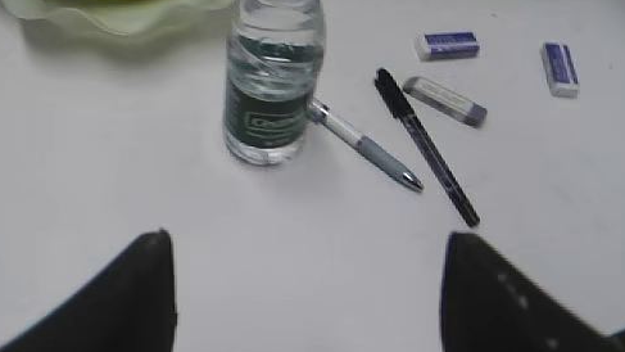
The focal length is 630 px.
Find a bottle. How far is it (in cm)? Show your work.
Location: (276, 35)
Opposite edges: (227, 43), (323, 48)
Size in pixels = sqrt((323 - 227)**2 + (48 - 43)**2) = 96 px
Real size ~ 5.4 cm
Depth = focal length * real size / size in pixels = 630 * 5.4 / 96 = 35.4 cm
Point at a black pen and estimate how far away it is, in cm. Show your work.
Location: (393, 98)
Opposite edges: (377, 71), (473, 225)
Size in pixels = sqrt((473 - 377)**2 + (225 - 71)**2) = 181 px
Real size ~ 13.6 cm
Depth = focal length * real size / size in pixels = 630 * 13.6 / 181 = 47.3 cm
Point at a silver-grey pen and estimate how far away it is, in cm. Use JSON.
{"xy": [374, 150], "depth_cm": 44.3}
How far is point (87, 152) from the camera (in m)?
0.427
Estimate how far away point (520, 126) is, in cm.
48.2
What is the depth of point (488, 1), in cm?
56.4
